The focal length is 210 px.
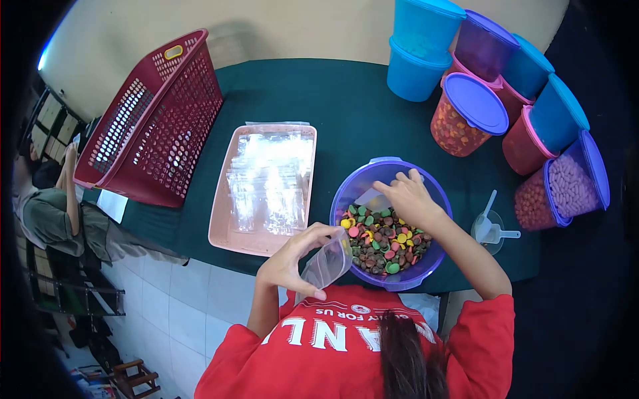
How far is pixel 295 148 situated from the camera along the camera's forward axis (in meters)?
0.492

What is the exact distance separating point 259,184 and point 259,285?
0.253m

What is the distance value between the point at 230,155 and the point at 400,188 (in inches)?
16.03

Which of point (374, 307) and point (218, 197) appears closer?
point (374, 307)

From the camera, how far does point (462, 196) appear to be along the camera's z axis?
0.483 meters

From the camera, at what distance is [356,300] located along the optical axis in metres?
0.294

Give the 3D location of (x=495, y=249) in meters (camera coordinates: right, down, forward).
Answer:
(0.463, 0.154, 0.395)

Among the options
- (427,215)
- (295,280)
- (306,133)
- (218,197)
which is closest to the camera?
(295,280)

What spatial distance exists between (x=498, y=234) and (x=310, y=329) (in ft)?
1.739

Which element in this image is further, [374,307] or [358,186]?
[358,186]

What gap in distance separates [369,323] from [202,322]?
1496 millimetres

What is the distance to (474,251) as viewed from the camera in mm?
240

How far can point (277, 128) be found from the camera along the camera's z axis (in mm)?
513

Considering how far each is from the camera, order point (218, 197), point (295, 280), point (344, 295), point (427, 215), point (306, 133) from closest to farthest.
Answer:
point (295, 280)
point (427, 215)
point (344, 295)
point (218, 197)
point (306, 133)

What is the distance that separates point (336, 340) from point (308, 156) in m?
0.387

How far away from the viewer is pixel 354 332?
0.663ft

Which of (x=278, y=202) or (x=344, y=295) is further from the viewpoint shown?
(x=278, y=202)

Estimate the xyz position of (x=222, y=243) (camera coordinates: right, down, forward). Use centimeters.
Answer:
(-24.5, 12.1, 43.7)

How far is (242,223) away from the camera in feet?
1.563

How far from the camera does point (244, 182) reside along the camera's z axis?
0.464 meters

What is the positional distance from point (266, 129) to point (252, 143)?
0.189 feet

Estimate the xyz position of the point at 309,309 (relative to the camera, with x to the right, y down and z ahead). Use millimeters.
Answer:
(-21, 156, 242)

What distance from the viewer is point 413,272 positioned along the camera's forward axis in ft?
1.126
